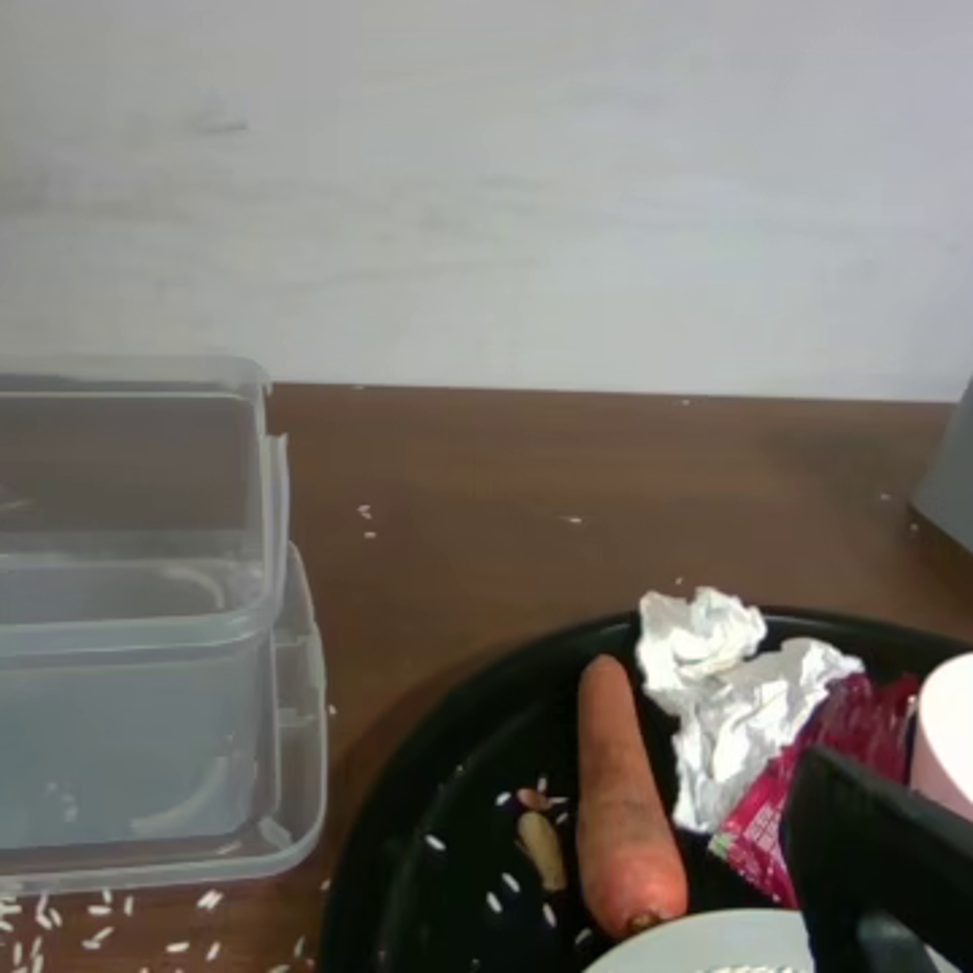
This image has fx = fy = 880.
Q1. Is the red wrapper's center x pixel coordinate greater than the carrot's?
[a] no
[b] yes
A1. b

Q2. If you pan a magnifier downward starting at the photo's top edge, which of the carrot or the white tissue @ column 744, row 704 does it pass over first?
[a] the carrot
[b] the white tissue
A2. b

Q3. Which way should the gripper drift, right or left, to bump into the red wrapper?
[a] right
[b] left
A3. a

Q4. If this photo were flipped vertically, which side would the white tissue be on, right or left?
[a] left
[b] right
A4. b

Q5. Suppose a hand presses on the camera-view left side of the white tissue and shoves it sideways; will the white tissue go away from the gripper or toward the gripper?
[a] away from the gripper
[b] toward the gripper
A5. a

